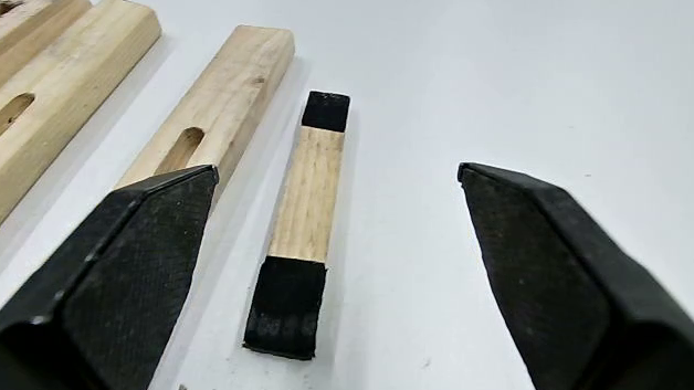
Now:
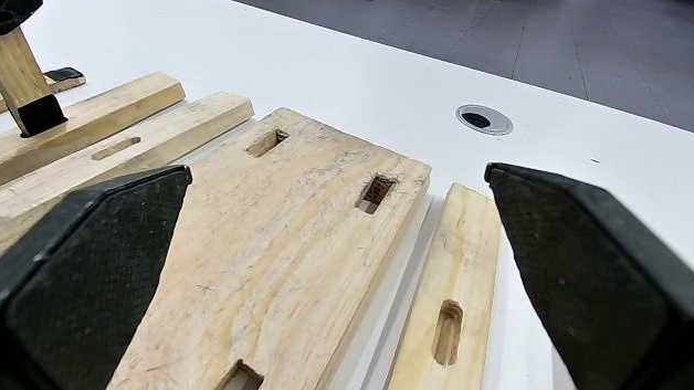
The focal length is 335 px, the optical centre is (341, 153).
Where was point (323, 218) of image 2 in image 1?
out of view
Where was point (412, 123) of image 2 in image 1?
out of view
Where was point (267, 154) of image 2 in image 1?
out of view
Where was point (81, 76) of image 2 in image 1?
out of view
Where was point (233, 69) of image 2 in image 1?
out of view
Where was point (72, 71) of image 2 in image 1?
out of view
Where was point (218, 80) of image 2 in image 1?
out of view
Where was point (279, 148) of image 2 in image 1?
out of view
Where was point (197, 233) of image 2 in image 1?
out of view
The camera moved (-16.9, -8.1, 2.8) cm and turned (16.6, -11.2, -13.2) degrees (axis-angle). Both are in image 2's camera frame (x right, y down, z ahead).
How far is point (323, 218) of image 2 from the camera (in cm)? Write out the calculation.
Match in image 1: out of view, so can't triangulate
Estimated depth ≈ 19.4 cm
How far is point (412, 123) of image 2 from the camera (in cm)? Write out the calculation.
Match in image 1: out of view, so can't triangulate
Estimated depth ≈ 34.1 cm
